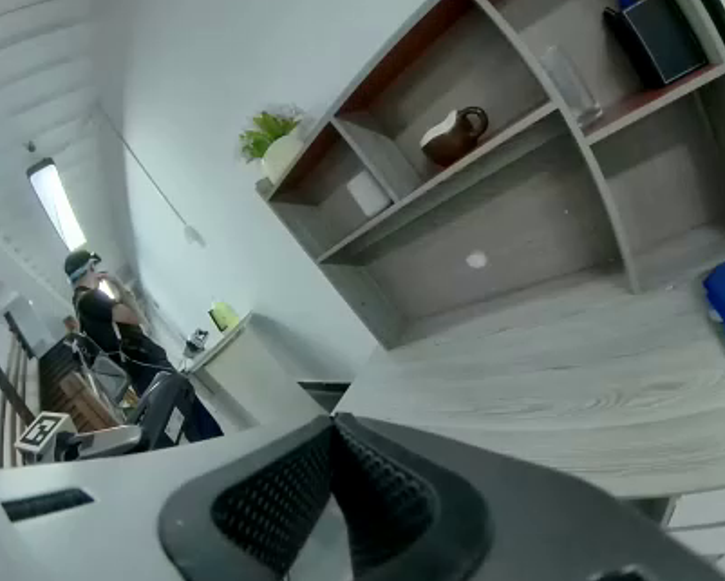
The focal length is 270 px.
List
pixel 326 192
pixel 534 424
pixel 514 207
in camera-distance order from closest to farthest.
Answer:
pixel 534 424, pixel 514 207, pixel 326 192

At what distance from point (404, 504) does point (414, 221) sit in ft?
2.087

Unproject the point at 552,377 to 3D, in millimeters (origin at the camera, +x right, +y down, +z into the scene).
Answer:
(297, 135, 375)

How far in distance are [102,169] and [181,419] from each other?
9.243ft

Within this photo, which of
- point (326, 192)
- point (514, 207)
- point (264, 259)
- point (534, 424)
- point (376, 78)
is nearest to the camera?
point (534, 424)

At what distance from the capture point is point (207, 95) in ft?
2.409

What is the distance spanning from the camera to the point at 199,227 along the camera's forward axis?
1.351 metres

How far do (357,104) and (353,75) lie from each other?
11.5 centimetres

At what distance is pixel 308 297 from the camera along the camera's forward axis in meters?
1.186

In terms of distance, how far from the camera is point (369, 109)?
1.712ft

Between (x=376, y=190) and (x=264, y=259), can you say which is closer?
(x=376, y=190)

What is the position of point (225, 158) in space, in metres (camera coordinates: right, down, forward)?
(-0.517, -0.505, 0.903)

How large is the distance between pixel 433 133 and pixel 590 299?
41.3cm

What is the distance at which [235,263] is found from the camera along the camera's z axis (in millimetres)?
1364

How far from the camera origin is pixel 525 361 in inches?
17.29

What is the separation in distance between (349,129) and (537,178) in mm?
368

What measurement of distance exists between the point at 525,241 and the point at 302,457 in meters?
0.611

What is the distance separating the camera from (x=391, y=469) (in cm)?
7.4

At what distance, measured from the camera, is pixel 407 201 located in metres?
0.488

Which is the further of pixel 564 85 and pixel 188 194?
pixel 188 194

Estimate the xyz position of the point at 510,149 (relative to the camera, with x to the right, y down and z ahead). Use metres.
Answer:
(0.272, -0.253, 0.435)

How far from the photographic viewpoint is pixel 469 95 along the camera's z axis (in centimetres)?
42.4

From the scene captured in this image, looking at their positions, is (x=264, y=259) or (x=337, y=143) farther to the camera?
(x=264, y=259)
